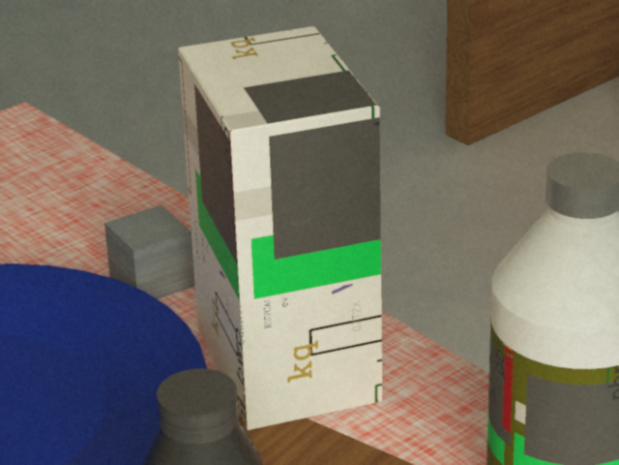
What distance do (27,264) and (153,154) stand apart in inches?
79.72

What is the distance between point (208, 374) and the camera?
0.677 meters

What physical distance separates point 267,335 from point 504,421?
13.3 centimetres

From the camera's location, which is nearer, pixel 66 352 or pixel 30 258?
pixel 66 352

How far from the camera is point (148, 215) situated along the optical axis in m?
0.947

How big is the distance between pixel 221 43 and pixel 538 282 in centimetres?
21.8

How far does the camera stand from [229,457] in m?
0.668

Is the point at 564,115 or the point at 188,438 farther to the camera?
the point at 564,115

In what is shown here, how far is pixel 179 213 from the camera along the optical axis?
101.6cm

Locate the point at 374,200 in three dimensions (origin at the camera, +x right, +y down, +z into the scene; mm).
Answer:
(29, -14, 797)

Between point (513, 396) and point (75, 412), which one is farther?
point (75, 412)

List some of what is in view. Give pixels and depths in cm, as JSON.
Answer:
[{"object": "box", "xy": [284, 222], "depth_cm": 78.7}]

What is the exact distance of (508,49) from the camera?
292.1 cm

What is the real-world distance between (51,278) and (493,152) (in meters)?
2.051

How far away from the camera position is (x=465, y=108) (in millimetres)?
2916

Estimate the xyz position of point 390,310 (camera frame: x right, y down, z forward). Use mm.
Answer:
(115, 110, 2532)

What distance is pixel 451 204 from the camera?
2.785 m

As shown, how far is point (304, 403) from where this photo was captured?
2.755 feet
